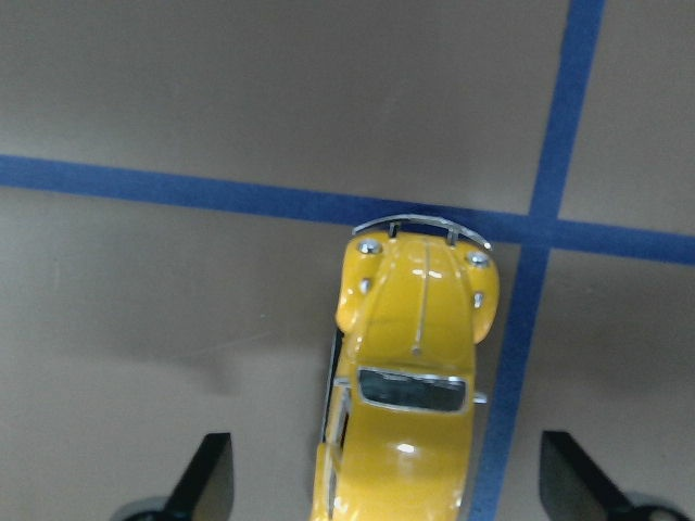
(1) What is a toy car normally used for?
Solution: Playing with or displaying
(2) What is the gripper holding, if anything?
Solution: Nothing
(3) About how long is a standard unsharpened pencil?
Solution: A standard unsharpened pencil is about 19 centimetres long.
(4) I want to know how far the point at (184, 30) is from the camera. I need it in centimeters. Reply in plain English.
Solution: I'd estimate 15.5 cm.
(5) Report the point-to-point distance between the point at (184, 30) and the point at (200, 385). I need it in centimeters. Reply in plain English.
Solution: About 11.8 cm.
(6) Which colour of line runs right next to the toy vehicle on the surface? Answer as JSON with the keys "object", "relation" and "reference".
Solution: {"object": "toy car", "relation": "next to", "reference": "blue line"}
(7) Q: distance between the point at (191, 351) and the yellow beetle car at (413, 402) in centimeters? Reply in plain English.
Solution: It comes to 8.2 cm.
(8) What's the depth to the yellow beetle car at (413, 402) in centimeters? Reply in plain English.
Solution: Depth: 14.0 cm.
